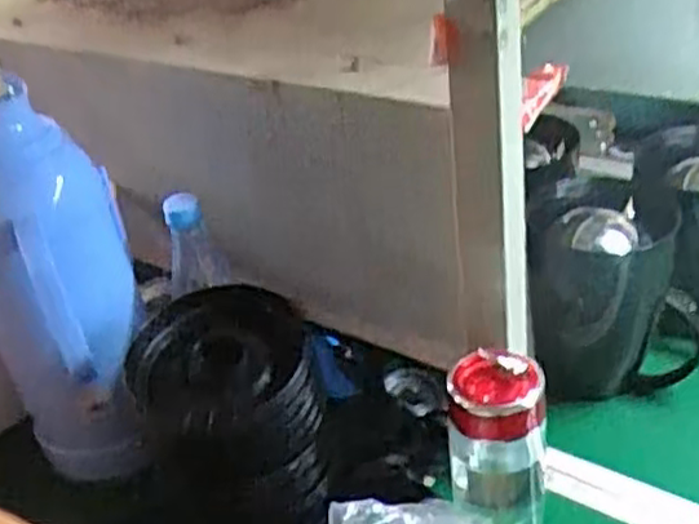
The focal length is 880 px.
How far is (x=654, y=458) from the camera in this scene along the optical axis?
850 millimetres

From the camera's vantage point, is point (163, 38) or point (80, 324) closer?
point (80, 324)

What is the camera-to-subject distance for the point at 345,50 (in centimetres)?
77.9

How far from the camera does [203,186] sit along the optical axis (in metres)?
0.920

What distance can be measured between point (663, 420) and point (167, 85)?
56.4 centimetres

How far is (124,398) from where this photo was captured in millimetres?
708

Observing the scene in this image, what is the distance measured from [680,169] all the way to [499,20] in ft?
1.258

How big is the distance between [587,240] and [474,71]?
21.1cm

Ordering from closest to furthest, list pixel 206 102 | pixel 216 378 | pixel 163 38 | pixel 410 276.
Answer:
pixel 216 378 → pixel 206 102 → pixel 163 38 → pixel 410 276

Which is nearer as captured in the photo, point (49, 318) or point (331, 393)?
point (49, 318)

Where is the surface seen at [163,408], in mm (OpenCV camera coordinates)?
(-145, 114, 683)

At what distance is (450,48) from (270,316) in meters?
0.236

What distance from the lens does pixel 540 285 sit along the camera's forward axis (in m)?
0.833

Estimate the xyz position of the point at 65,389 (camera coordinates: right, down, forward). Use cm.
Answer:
(-24.1, 10.8, 74.6)

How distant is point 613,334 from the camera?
33.01 inches

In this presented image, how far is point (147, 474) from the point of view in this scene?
0.737 meters

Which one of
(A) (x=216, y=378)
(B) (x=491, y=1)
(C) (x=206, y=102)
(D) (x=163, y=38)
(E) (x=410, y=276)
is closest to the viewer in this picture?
(B) (x=491, y=1)

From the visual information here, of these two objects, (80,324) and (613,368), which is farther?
(613,368)

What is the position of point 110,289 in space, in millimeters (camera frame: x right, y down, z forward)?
(-194, 23, 715)

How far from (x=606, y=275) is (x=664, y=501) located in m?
0.204

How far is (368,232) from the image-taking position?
3.202 feet

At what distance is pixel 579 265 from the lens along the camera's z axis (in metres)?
0.809

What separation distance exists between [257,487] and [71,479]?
0.228 m
